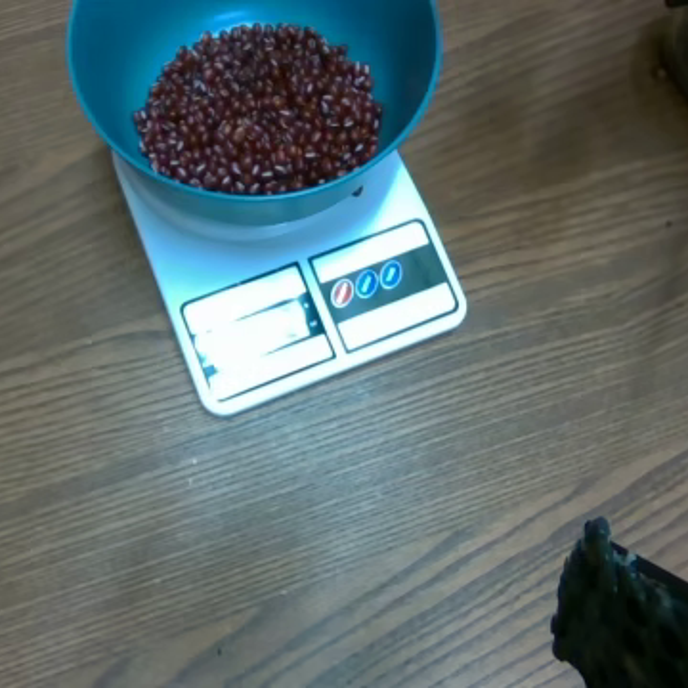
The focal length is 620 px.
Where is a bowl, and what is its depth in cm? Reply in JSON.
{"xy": [129, 35], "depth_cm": 31.1}
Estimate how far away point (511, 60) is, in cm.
39.7
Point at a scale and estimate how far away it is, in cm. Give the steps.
Position in the image: (302, 297)
Edge pixels: (161, 290), (419, 195)
Apparent size = sqrt((419 - 161)^2 + (290 - 195)^2) = 275 px
Real size ≈ 15.1 cm
Depth = focal length * real size / apparent size = 620 * 15.1 / 275 = 34.0 cm
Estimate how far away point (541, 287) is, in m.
0.356
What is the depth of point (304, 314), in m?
0.329
